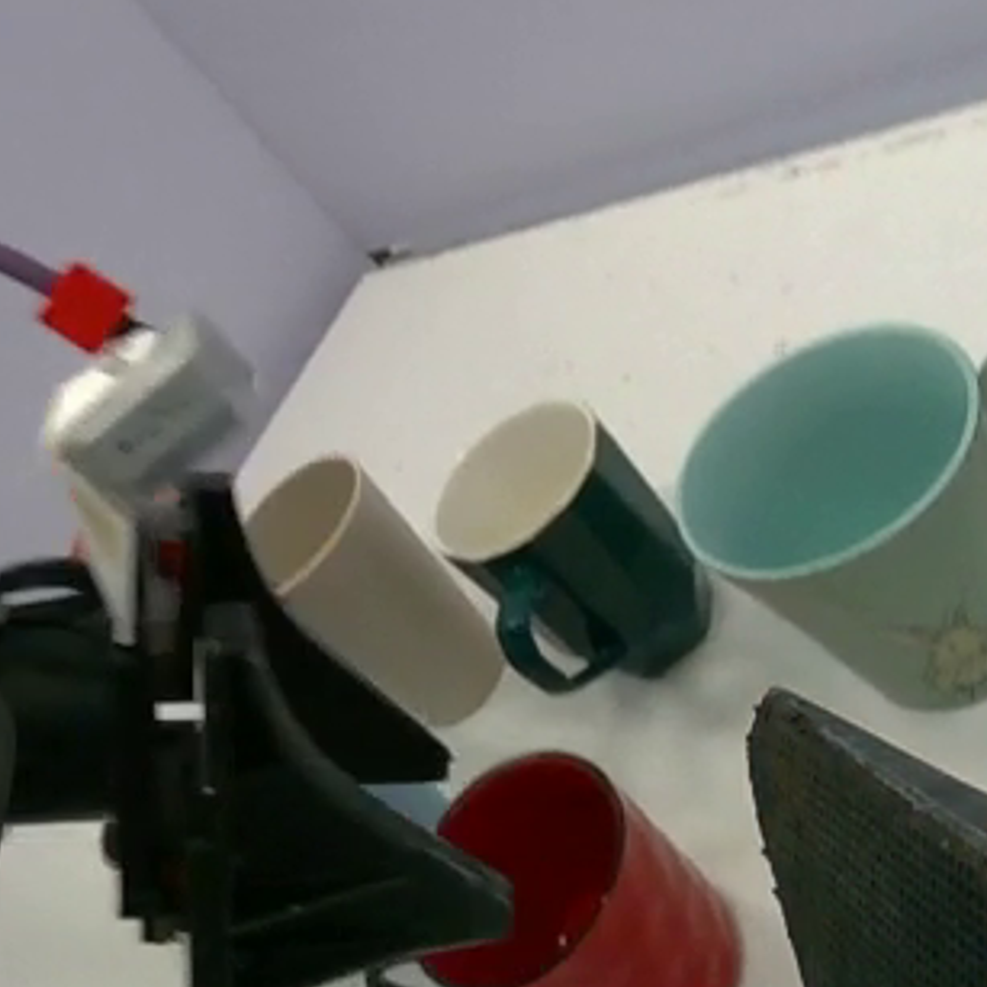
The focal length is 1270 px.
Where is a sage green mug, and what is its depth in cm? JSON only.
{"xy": [843, 493], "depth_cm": 47.2}
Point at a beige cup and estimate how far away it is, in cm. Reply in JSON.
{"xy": [348, 567], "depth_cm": 55.4}
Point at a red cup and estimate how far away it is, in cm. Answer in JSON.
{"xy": [612, 969], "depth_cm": 39.8}
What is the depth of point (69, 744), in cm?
31.3
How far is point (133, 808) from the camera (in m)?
0.309
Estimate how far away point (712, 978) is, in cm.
42.5
